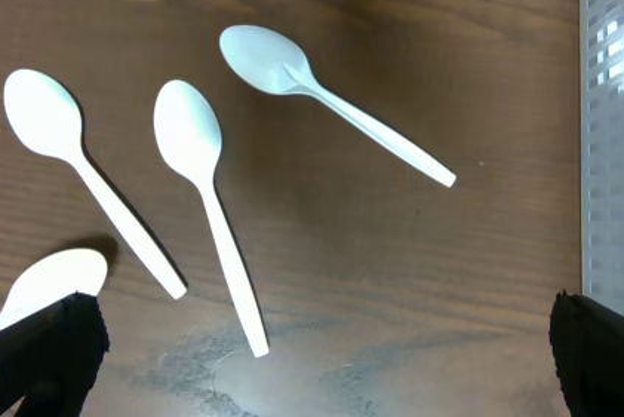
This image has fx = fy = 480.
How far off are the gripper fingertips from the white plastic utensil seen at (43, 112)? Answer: 25.7 cm
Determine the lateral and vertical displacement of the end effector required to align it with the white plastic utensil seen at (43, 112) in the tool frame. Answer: 16.5 cm to the left / 3.2 cm down
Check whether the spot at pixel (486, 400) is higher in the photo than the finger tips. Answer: no
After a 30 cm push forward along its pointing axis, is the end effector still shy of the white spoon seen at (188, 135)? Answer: no
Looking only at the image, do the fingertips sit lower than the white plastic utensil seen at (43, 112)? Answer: yes
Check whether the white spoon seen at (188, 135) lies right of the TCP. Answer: no
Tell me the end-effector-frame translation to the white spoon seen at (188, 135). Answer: 7.8 cm to the left / 4.5 cm down / 18.9 cm forward
